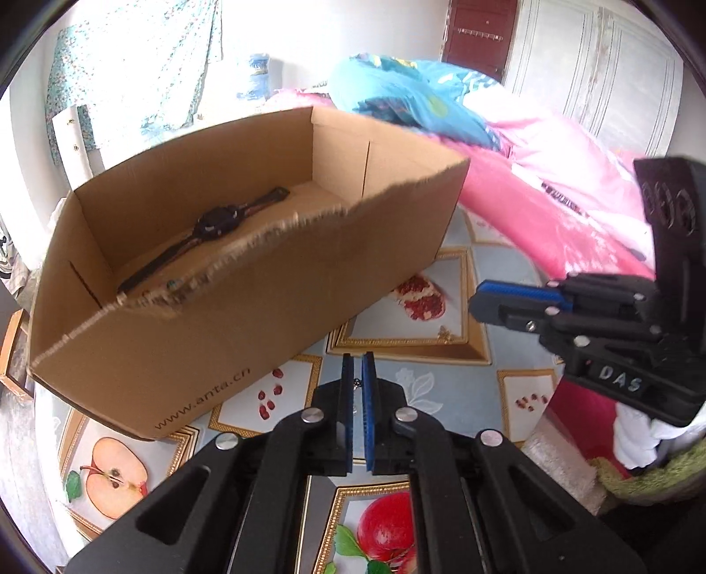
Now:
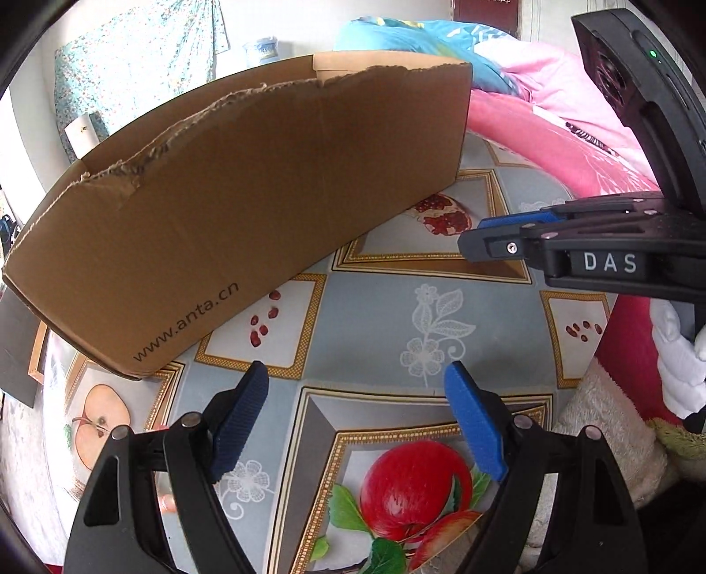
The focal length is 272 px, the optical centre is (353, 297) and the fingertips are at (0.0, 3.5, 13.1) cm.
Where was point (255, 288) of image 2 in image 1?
[262, 369]
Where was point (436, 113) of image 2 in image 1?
[432, 212]
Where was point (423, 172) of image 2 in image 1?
[409, 260]
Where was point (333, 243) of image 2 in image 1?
[328, 328]
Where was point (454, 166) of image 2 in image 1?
[436, 248]
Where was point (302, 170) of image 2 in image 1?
[315, 281]
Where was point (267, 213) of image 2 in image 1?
[283, 316]
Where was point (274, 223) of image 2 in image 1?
[287, 322]
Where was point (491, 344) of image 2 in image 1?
[454, 419]
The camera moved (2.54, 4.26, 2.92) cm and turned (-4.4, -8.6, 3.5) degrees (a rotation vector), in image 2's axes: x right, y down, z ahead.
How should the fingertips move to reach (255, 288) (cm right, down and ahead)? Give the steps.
Same point in image 1: (262, 369)
Lens distortion: too large to triangulate
Depth by eye ≈ 15.3 cm
Right of the camera ≈ -5.8 cm
Down from the camera ≈ -0.5 cm
From the fingertips = (right, down, depth) − fingertips = (-5.8, -0.5, 15.3) − (0.0, 3.5, 13.1) = (-5.8, -4.0, 2.2) cm
Between the fingers? no
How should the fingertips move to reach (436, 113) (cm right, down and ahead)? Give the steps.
Same point in image 1: (432, 212)
Lens distortion: too large to triangulate
Depth by eye ≈ 14.7 cm
Right of the camera ≈ 5.6 cm
Down from the camera ≈ -12.5 cm
From the fingertips = (right, down, depth) − fingertips = (5.6, -12.5, 14.7) − (0.0, 3.5, 13.1) = (5.6, -16.0, 1.6) cm
Between the fingers? no
